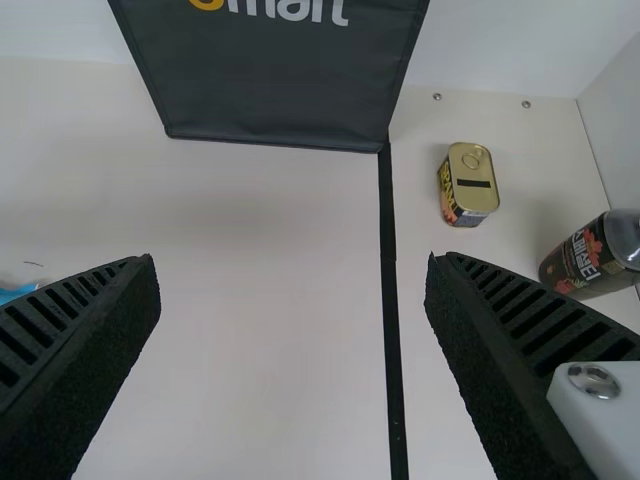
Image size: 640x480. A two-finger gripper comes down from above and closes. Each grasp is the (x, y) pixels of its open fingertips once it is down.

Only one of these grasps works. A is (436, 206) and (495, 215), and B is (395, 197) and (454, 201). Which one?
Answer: A

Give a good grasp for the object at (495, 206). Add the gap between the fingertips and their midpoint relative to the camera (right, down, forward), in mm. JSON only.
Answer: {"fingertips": [[434, 194], [494, 218]], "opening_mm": 80, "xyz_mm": [181, -42, 495]}

